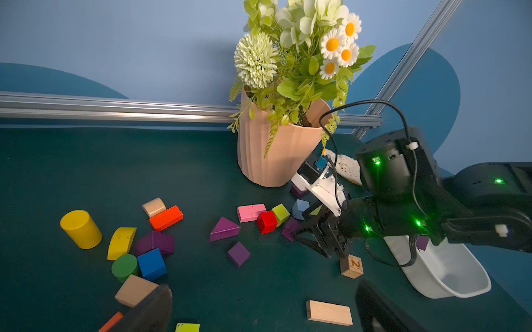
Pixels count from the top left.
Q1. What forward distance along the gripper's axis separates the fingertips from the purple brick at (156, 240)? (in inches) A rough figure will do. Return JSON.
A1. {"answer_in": 6}

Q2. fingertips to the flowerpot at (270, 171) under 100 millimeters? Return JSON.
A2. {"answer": false}

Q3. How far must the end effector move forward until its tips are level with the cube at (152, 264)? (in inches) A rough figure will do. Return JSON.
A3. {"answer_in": 5}

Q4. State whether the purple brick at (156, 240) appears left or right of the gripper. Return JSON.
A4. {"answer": "left"}

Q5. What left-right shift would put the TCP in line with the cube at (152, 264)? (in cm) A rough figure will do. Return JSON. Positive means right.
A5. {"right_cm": -16}

